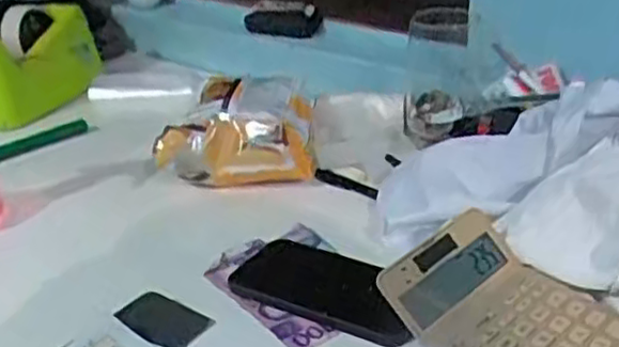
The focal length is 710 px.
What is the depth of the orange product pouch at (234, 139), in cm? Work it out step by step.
Opposite edges: (151, 149), (314, 149)
Real size ≈ 16.5 cm
Apparent size = 314 - 151 = 163 px
Depth = focal length * real size / apparent size = 710 * 16.5 / 163 = 71.9 cm
